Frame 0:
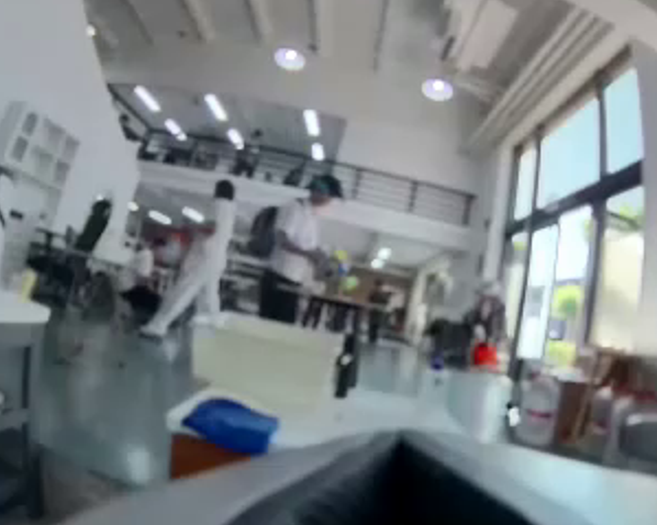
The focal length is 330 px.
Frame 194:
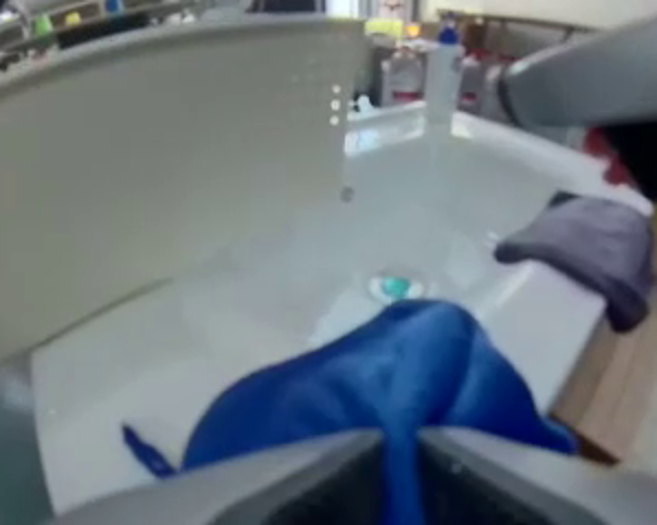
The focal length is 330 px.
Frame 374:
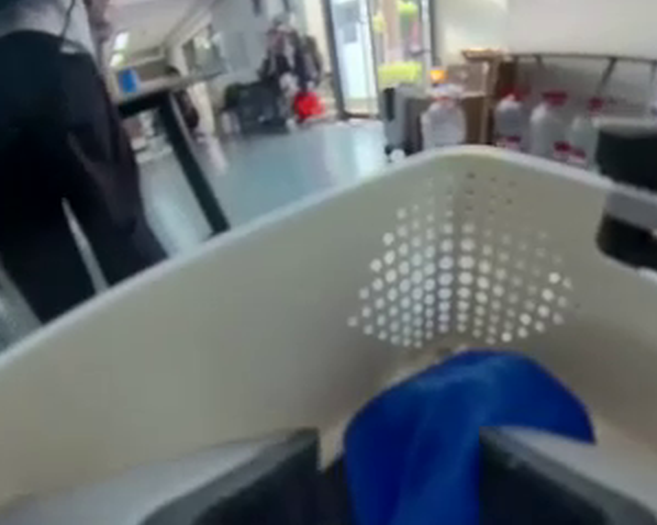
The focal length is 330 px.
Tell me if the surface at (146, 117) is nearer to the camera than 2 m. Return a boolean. false
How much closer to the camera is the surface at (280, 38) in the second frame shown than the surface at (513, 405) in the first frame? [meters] 2.26
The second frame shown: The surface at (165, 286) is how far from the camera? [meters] 0.22
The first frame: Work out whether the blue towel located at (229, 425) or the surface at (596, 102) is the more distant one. surface at (596, 102)
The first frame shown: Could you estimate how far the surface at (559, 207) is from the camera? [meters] 3.77
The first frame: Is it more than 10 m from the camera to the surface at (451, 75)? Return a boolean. false
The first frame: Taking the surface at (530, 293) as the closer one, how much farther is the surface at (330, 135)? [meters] 3.43
